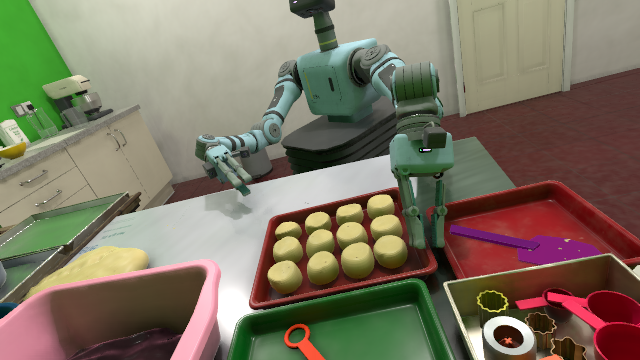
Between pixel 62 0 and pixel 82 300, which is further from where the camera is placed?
pixel 62 0

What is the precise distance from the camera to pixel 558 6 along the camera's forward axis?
2.55 meters

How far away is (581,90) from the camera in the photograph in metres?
2.74

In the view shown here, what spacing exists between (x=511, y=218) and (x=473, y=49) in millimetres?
2617

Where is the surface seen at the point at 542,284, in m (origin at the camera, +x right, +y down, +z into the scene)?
(0.254, 0.119, 0.382)

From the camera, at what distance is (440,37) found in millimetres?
2772

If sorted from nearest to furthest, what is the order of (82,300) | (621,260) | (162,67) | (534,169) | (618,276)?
(618,276) → (621,260) → (82,300) → (534,169) → (162,67)

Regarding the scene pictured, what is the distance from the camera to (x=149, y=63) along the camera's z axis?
294.0cm

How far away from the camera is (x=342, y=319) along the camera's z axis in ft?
1.49

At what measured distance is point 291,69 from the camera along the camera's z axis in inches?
47.74

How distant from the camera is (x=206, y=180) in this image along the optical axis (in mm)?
3309

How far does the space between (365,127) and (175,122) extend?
2616 millimetres

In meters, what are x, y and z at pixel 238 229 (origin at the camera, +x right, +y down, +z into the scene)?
(-0.183, 0.111, 0.751)

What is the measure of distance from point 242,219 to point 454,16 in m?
2.57

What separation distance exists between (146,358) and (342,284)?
10.95 inches

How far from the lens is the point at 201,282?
0.47 m

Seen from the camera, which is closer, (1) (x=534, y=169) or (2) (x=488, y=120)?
(1) (x=534, y=169)

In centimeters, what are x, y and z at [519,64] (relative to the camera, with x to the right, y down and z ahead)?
(164.6, -95.3, 276.0)

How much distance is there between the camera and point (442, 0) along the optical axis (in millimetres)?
2651

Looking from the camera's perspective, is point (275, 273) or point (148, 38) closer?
point (275, 273)

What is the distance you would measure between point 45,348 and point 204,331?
336mm

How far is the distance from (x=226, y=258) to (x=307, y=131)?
660 mm

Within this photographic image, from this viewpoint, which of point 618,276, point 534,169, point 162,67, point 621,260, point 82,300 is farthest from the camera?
point 162,67
